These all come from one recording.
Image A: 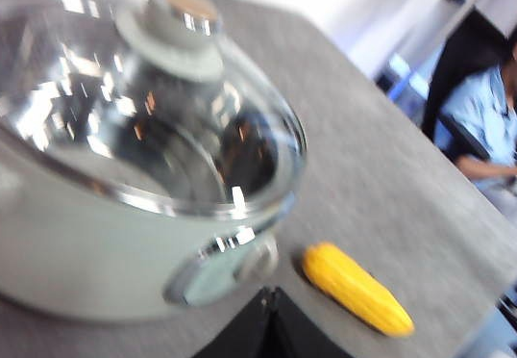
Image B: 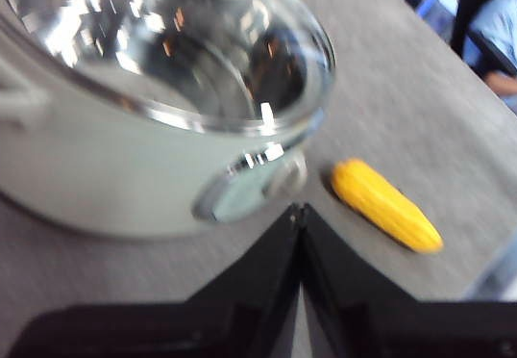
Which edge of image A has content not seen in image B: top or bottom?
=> top
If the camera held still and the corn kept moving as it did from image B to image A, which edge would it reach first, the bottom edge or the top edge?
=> the bottom edge
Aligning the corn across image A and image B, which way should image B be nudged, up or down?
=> down
